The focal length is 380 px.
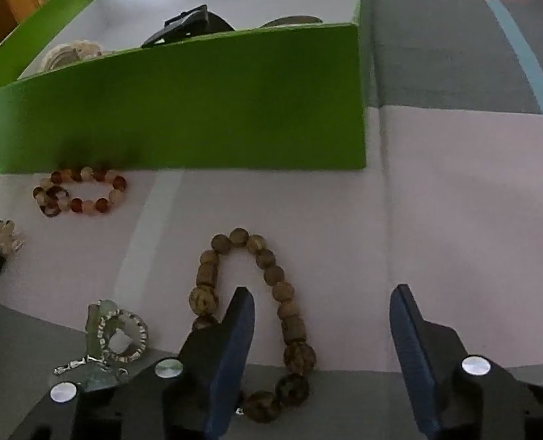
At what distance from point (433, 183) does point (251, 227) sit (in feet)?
0.270

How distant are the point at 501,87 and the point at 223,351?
20.1cm

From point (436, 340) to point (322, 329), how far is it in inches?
2.12

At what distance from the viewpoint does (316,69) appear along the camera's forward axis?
0.402ft

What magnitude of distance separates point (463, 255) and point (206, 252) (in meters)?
0.105

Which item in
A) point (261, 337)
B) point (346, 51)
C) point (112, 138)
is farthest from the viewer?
point (112, 138)

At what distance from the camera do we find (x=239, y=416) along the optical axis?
4.78 inches

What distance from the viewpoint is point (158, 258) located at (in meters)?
0.166

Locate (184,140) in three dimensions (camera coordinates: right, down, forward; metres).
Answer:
(-0.041, -0.036, 0.169)

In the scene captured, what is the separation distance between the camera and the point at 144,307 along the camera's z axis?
15.4 cm

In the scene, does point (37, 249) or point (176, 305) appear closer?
point (176, 305)

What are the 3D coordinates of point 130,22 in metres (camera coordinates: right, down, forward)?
(-0.148, -0.193, 0.322)

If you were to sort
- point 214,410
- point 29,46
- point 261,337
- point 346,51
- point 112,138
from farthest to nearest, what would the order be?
point 29,46 → point 112,138 → point 261,337 → point 346,51 → point 214,410

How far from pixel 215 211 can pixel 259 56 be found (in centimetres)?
7.6

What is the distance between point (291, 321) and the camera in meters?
0.133

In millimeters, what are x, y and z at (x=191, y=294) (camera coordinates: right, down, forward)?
(-32, 30, 147)

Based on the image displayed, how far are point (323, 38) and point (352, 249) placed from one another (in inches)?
3.18

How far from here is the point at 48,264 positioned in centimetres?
17.9

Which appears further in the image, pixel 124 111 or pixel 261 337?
pixel 124 111

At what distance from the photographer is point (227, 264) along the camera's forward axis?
15.6cm

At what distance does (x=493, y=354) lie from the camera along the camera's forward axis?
0.111m

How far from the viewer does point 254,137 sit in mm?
159

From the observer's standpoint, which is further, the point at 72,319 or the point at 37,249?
the point at 37,249
